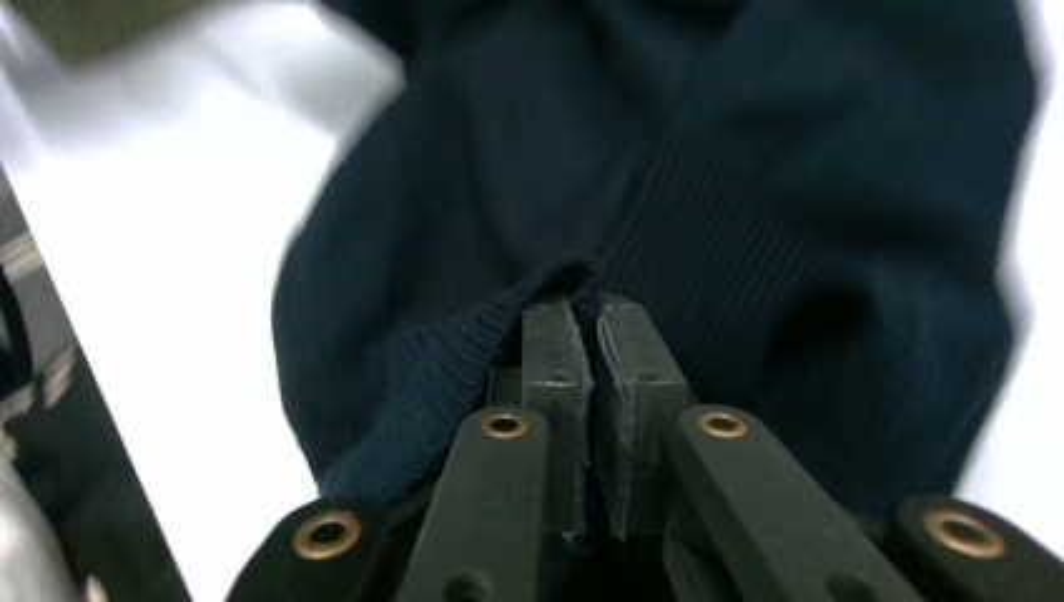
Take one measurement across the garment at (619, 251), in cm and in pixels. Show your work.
Real span: about 24.2 cm
Opposite edges: (293, 245), (998, 259)
Apparent span = sqrt((998 - 293)^2 + (259 - 245)^2) = 705 px
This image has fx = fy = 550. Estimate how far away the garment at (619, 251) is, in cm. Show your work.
Depth = focal length * real span / apparent span = 550 * 24.2 / 705 = 18.9 cm
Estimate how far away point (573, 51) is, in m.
0.223
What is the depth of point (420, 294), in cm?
18.9
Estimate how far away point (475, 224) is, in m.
0.200
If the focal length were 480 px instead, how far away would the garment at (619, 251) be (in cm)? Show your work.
Depth = focal length * real span / apparent span = 480 * 24.2 / 705 = 16.5 cm
